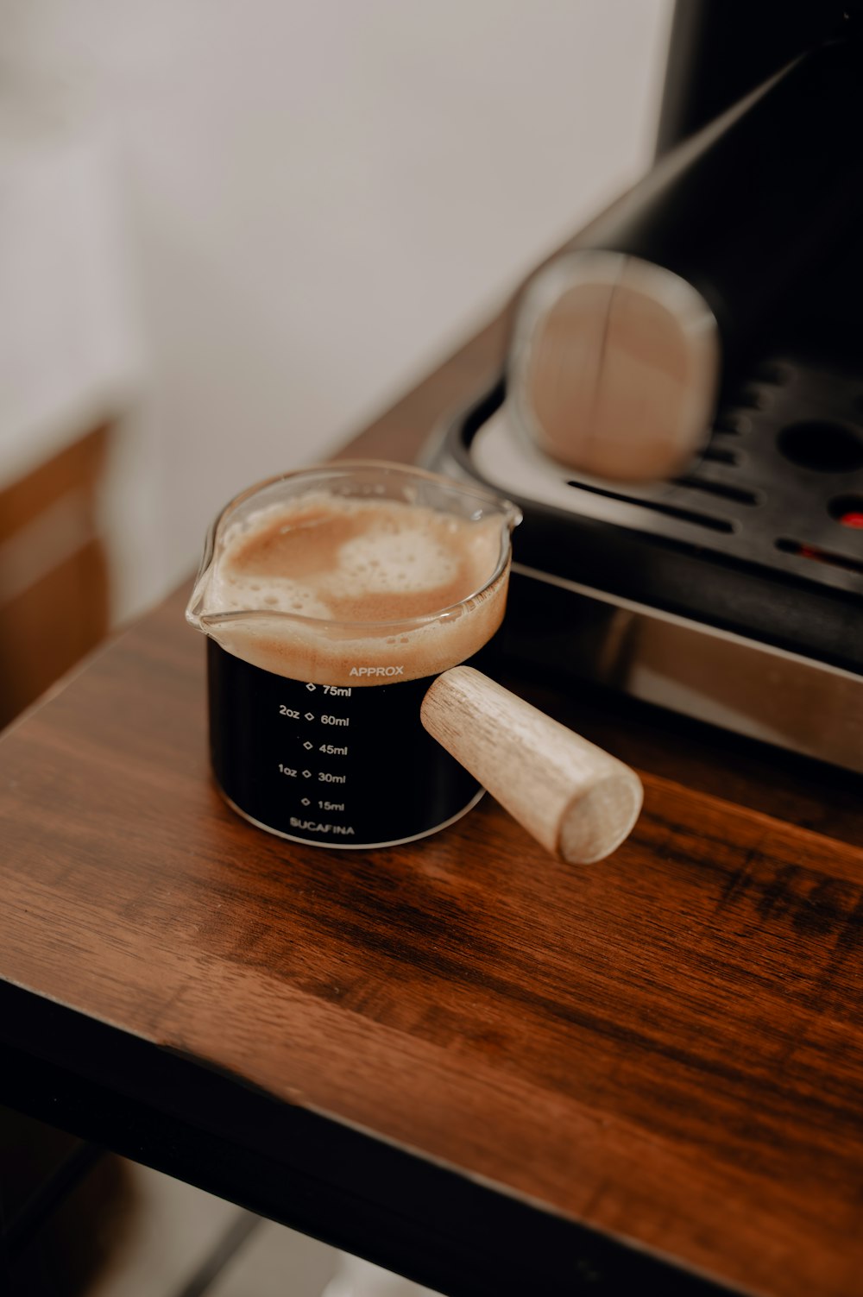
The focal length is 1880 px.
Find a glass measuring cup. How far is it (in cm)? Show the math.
Position in the image: (347, 645)
Opposite edges: (311, 842), (378, 463)
Span in pixels = √((378 − 311)² + (842 − 463)²) = 385 px
True span ≈ 7.9 cm
Depth = focal length × true span / span in pixels = 1880 × 7.9 / 385 = 38.6 cm
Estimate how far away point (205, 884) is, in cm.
38.4
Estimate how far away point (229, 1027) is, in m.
0.35
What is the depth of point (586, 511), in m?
0.42
